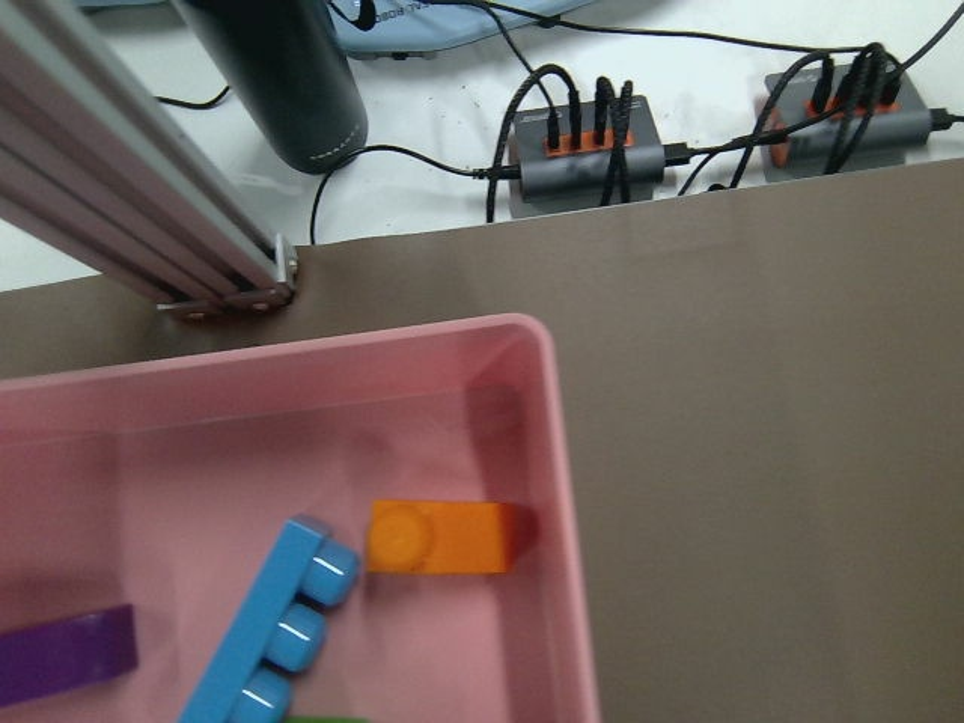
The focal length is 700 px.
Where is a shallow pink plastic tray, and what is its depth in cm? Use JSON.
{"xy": [155, 475], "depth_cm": 35.4}
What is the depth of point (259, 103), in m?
0.416
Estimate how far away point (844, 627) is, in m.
0.328
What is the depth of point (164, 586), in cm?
34.4
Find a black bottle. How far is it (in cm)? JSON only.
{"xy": [276, 51], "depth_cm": 37.2}
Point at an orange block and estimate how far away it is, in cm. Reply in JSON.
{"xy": [416, 535], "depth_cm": 29.8}
